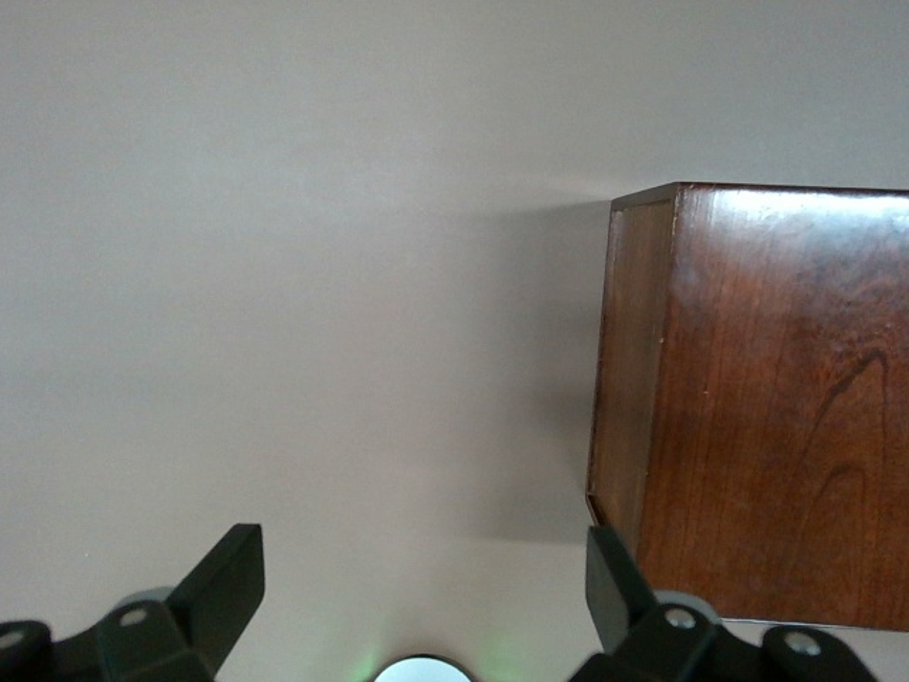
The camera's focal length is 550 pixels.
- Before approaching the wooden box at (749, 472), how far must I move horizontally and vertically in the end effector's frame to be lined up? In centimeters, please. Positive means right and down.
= (23.3, 5.6)
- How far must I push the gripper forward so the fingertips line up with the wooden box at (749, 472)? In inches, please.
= 10.0
